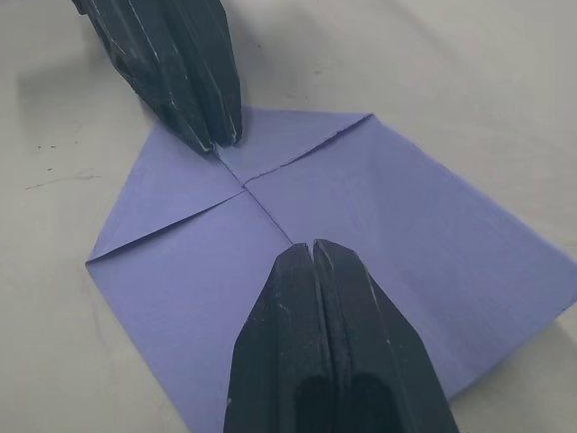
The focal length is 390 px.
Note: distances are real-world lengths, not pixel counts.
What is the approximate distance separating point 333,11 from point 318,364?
0.164 m

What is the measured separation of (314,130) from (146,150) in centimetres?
5.5

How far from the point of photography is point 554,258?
0.104 m

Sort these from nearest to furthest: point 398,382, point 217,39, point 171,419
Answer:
point 398,382, point 171,419, point 217,39

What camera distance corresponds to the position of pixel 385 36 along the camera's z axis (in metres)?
0.165

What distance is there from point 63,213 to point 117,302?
3.6cm

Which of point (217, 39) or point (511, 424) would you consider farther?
point (217, 39)

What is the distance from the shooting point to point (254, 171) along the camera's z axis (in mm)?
122

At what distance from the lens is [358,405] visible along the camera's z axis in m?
0.057

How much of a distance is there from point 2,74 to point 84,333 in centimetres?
11.9

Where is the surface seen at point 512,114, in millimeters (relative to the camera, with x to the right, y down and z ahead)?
(80, -36, 139)

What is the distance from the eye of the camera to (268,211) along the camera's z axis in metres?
0.113

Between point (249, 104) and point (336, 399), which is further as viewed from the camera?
point (249, 104)

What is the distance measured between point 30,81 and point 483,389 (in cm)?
18.0

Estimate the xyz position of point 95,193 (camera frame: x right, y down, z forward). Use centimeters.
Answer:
(-5.9, -0.7, 11.8)

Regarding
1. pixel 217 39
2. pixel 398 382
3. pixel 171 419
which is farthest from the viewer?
pixel 217 39

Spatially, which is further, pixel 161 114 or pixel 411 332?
pixel 161 114

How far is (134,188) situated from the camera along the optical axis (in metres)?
0.118

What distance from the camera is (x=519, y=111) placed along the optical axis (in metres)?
0.140

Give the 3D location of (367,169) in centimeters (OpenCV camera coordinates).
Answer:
(2.4, -1.5, 12.2)

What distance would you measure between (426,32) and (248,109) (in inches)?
3.58

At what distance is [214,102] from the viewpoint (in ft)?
0.390

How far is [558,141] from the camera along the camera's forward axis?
131 millimetres
